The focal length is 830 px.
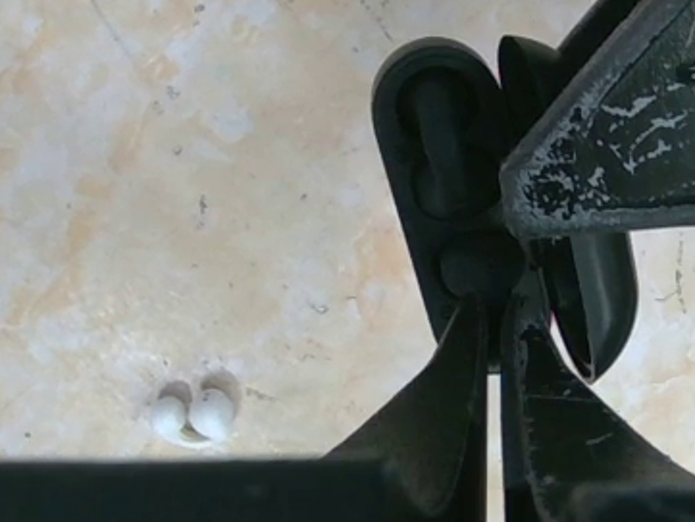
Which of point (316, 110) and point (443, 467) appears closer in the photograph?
point (443, 467)

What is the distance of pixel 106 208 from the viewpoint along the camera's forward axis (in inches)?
11.61

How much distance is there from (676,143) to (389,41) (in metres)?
0.17

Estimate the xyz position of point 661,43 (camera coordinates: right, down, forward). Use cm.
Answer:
(4.4, -3.1, 11.1)

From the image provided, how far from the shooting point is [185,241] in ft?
0.98

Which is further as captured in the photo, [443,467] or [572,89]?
[572,89]

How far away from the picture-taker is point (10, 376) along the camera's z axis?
1.029ft

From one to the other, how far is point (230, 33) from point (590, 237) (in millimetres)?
174

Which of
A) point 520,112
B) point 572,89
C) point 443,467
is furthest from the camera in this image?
point 520,112

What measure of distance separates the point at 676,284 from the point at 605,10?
186 mm

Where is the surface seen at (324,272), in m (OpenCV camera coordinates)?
(-0.007, 0.004, 0.299)

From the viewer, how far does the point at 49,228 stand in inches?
11.72

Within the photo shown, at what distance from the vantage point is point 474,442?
8.6 cm

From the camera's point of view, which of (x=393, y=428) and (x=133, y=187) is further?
(x=133, y=187)

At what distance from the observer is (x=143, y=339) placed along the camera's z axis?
0.31m

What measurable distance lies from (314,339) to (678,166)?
0.20 meters

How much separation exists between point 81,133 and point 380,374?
13.0cm

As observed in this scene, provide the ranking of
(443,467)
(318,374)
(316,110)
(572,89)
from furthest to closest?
(318,374) > (316,110) > (572,89) > (443,467)

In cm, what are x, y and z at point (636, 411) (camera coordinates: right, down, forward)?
(11.1, 5.9, 31.2)

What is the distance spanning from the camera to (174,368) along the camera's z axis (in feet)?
1.02

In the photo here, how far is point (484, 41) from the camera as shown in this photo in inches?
10.77

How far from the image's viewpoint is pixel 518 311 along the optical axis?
0.14 meters

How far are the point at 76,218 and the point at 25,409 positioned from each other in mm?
72
